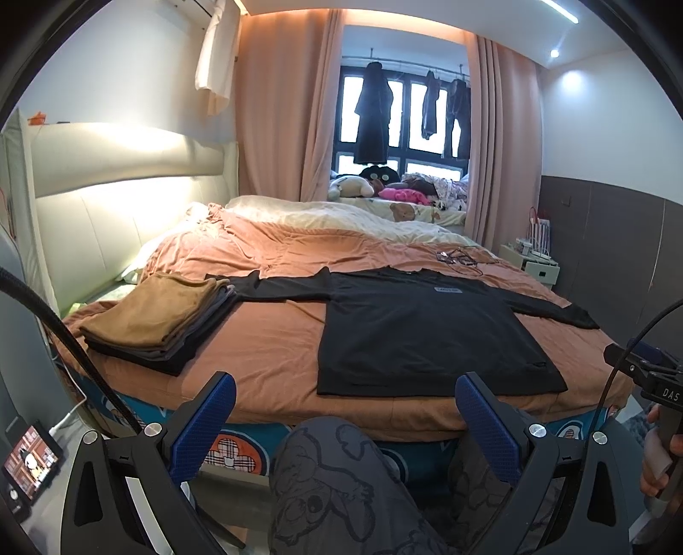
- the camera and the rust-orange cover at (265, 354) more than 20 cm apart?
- yep
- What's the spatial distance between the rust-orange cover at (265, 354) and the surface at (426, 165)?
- About 262.2 cm, straight-line.
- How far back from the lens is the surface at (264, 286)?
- Close to 67.2 cm.
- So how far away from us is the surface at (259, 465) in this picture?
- 40.8 cm.
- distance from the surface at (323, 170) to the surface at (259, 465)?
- Roughly 174.7 cm in a straight line.
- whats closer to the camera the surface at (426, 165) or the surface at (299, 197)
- Looks like the surface at (299, 197).
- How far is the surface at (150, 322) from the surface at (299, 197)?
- The distance is about 158.6 cm.
